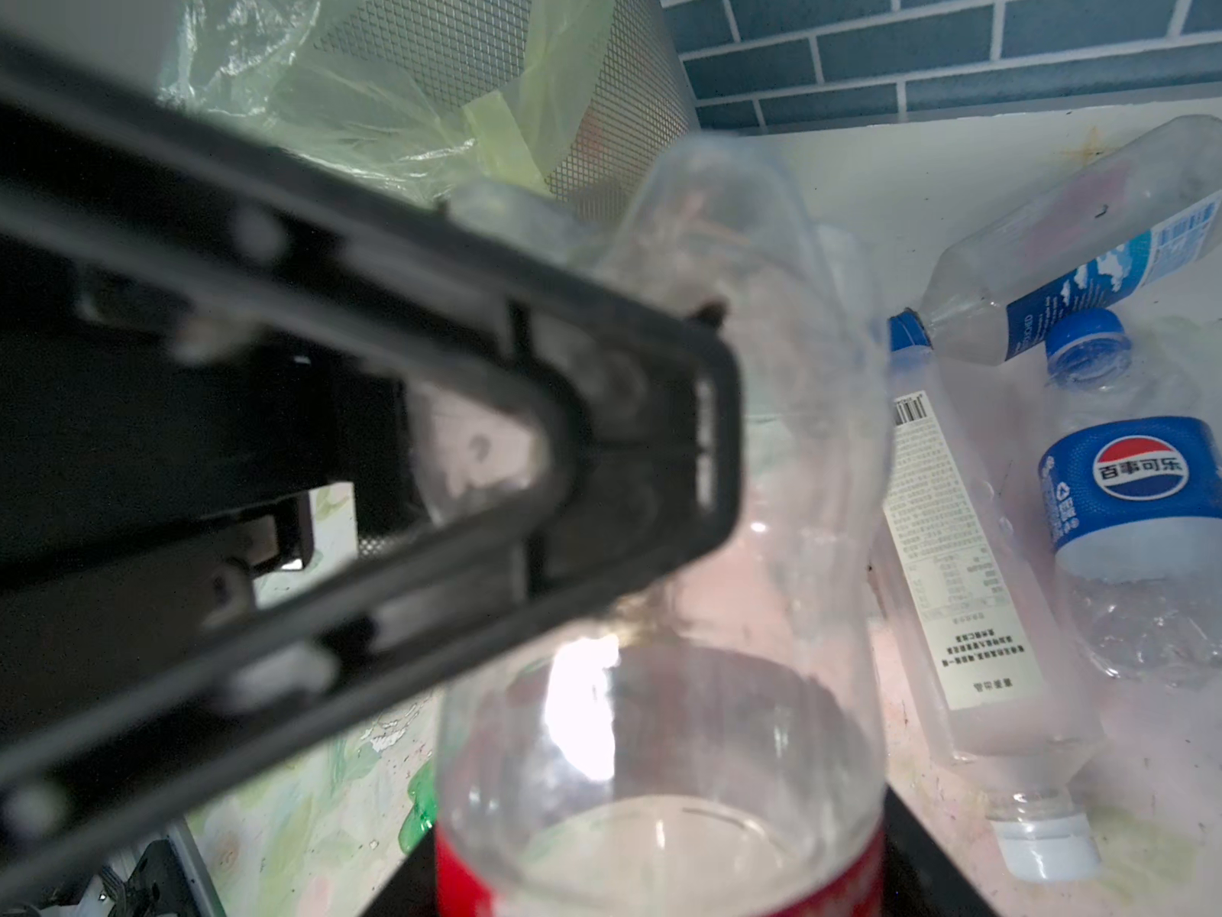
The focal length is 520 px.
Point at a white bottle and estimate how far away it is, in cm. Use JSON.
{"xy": [1143, 212], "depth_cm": 23.3}
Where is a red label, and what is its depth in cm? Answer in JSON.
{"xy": [863, 880], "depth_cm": 5.7}
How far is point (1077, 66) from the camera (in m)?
0.339
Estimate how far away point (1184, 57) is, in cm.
31.2
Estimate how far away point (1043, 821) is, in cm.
18.2
